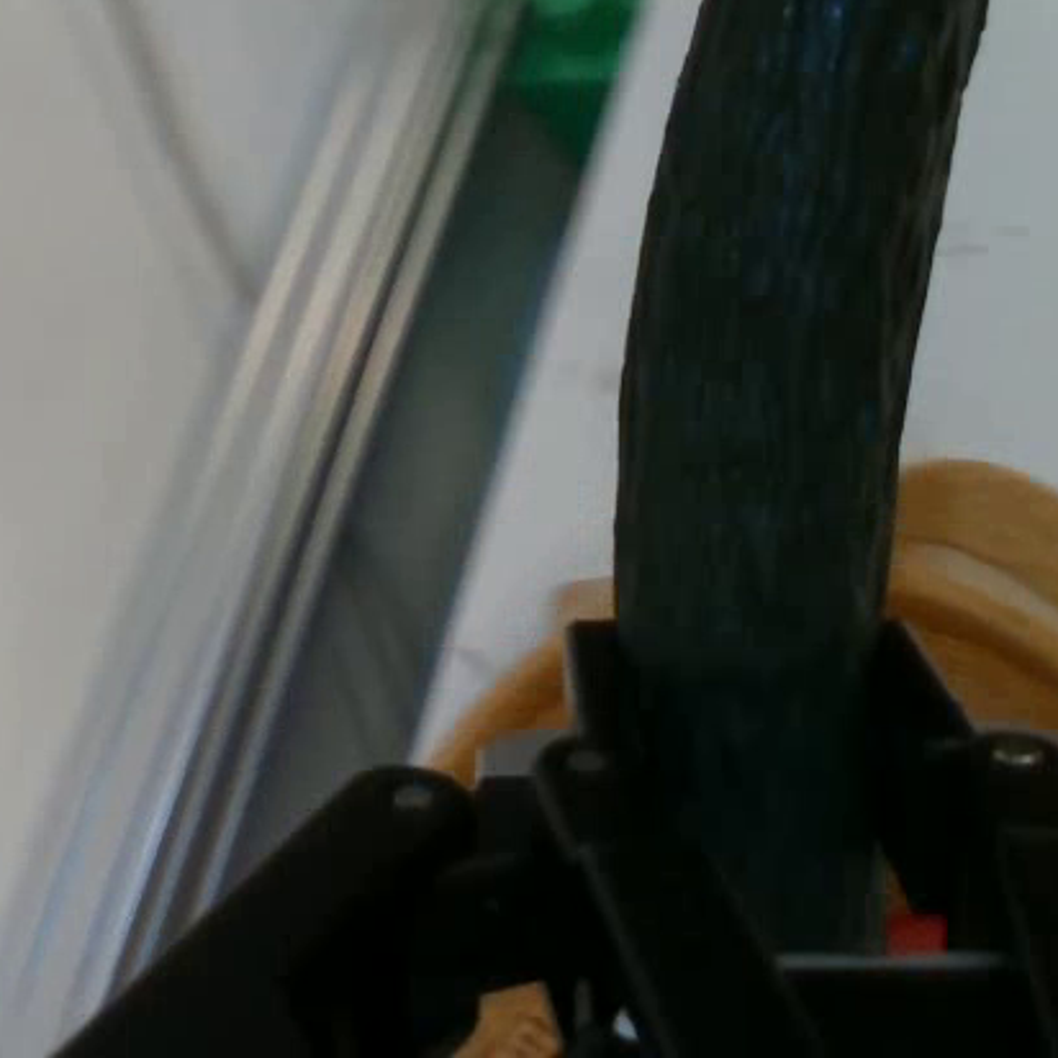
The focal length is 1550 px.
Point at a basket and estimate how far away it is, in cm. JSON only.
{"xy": [1049, 594], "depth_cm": 39.9}
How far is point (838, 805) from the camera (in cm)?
16.5
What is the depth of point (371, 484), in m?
0.81
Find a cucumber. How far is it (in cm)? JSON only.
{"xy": [805, 389], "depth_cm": 15.3}
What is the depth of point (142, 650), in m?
0.73
